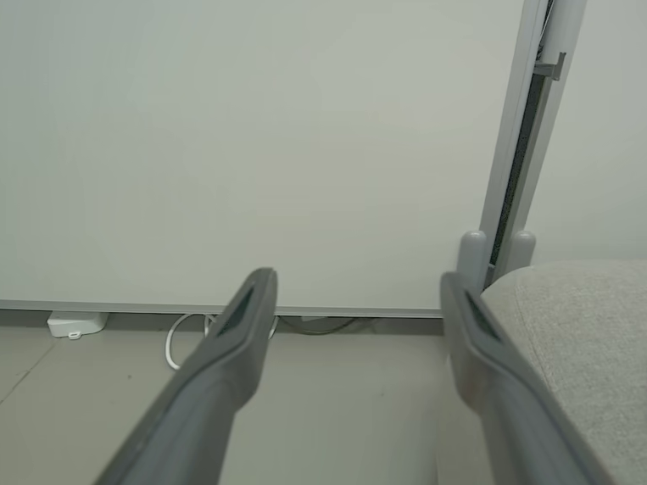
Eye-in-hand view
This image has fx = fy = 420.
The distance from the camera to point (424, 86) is 0.54 m.
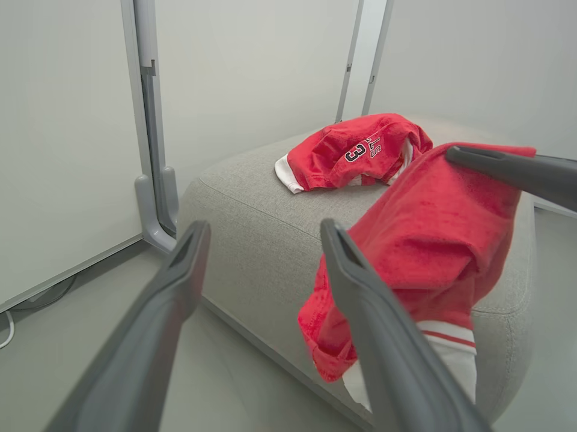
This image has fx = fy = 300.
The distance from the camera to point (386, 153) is 0.44 m.
